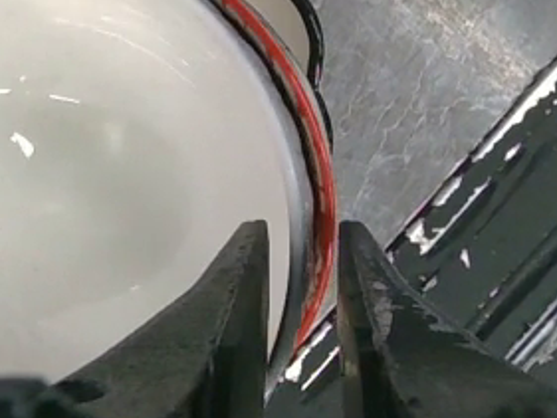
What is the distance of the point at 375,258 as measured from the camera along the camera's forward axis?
0.121m

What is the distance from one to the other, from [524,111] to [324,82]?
0.070m

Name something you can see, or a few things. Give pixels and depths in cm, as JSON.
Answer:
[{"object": "glossy white bowl", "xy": [4, 159], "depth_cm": 16.0}]

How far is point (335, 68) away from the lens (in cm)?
25.7

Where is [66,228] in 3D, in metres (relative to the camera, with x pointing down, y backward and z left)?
(0.004, -0.166, 0.044)

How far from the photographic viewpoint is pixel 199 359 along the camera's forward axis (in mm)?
85

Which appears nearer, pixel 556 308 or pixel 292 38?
pixel 292 38

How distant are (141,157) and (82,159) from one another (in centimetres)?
1.3

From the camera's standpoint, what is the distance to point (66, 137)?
0.522ft

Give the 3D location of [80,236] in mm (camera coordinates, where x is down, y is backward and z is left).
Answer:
(6, -166, 42)

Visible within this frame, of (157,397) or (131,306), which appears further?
(131,306)

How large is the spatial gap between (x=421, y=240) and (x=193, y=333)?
0.619 feet

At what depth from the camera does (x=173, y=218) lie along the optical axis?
6.44 inches

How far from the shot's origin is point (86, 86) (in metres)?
0.153

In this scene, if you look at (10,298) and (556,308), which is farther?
(556,308)

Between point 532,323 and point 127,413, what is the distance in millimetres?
235

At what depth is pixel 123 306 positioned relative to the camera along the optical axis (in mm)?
169

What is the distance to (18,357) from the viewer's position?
0.551 ft
